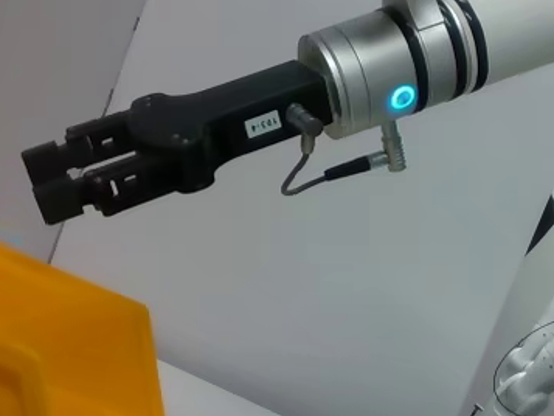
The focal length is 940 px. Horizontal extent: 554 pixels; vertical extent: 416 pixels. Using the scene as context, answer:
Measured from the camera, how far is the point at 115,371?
0.521 meters

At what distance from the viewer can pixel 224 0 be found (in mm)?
852

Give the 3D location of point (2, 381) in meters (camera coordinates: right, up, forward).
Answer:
(-0.113, -0.072, 0.395)

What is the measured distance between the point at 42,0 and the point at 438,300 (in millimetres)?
414

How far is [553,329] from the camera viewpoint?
1.949m

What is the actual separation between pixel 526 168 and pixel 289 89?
0.385m

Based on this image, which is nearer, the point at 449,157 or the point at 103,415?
the point at 103,415

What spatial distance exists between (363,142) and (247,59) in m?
0.128

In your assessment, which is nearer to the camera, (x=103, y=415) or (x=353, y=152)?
(x=103, y=415)

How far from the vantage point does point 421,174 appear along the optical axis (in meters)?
0.831

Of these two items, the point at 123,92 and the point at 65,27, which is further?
the point at 123,92

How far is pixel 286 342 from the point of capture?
86.2cm

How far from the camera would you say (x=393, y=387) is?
0.848 metres

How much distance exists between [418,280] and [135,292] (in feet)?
0.862

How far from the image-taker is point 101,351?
1.711 ft

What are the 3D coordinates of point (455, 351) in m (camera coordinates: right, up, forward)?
(0.159, -0.128, 0.838)

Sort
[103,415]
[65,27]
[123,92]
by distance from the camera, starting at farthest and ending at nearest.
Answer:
[123,92], [65,27], [103,415]

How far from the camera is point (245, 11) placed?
849 mm

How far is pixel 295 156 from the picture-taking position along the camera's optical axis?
0.851 m

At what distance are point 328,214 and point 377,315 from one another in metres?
0.102

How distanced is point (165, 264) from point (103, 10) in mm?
235

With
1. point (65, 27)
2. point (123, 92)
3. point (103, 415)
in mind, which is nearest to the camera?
point (103, 415)

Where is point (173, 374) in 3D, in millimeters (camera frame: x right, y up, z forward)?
(-89, -144, 816)
